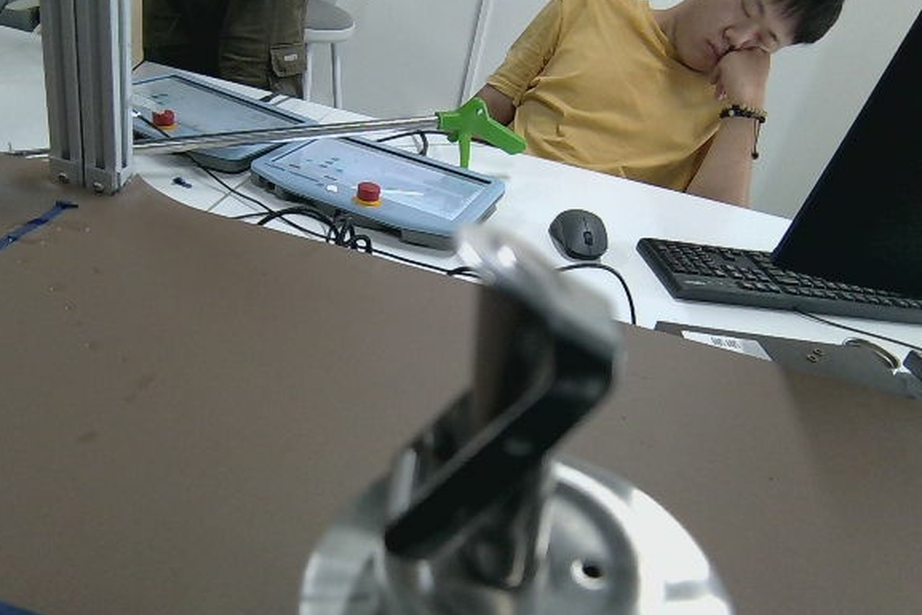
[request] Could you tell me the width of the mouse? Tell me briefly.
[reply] That'd be about 2.9 inches.
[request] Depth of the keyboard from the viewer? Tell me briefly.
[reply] The keyboard sits about 37.1 inches away.
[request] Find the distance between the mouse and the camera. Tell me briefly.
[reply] Roughly 38.5 inches from the viewpoint.
